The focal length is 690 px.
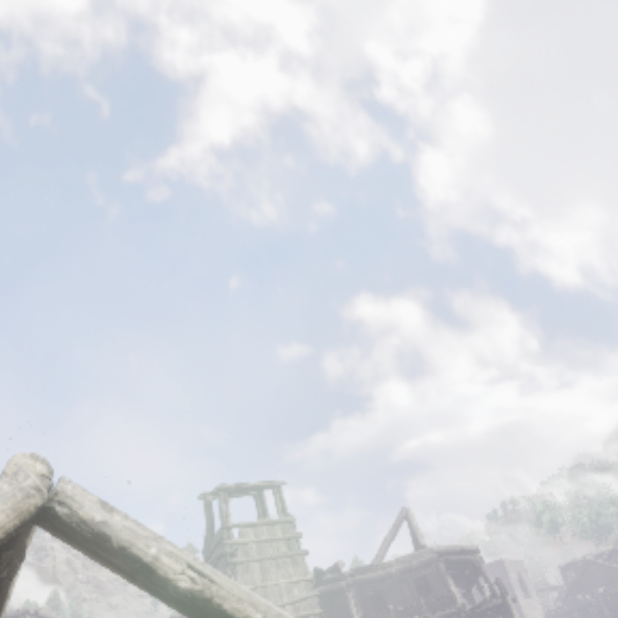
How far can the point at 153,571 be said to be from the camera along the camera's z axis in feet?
19.2

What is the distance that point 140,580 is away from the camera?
5.89 m

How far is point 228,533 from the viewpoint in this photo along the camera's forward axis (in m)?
29.3

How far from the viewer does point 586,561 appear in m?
67.0

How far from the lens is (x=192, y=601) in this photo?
5.93 metres

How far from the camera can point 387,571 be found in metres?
36.8

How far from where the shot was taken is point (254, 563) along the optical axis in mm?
28790

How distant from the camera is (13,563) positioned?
7.13 metres

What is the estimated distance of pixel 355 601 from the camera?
36.2 meters
